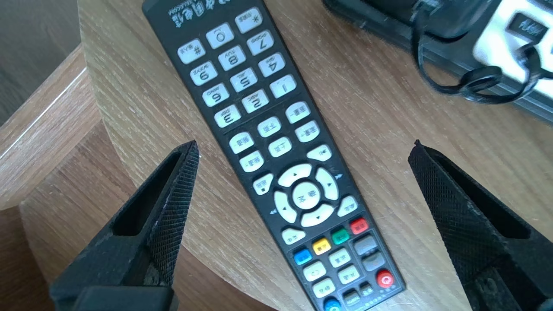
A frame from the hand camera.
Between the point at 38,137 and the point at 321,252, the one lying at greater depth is the point at 38,137.
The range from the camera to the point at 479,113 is 15.0 centimeters.
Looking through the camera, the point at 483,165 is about 15.3 centimeters away.
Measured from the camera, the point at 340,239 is 14.0 centimeters away.
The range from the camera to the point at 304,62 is 14.5 centimeters.
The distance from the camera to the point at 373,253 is 14.2 centimeters.
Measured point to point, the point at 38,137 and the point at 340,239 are 21.3 centimeters apart.
